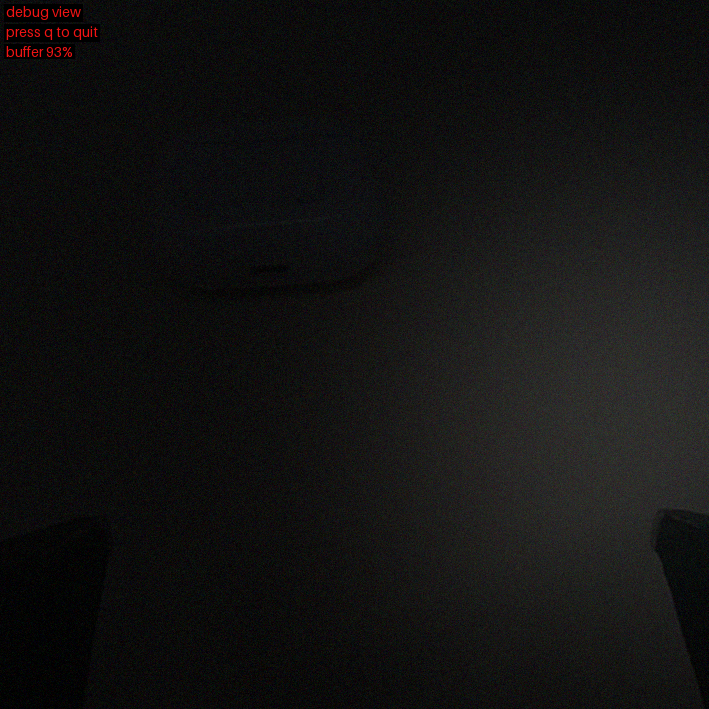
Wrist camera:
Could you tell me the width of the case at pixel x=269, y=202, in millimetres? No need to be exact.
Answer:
48
